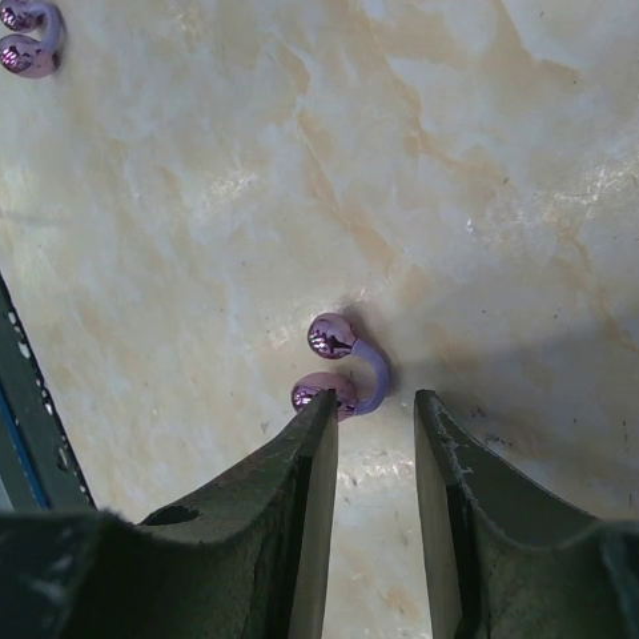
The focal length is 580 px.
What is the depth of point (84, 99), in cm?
21.4
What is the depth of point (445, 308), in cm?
14.0
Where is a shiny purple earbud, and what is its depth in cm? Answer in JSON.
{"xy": [29, 56], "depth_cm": 21.0}
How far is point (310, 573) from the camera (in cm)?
9.3
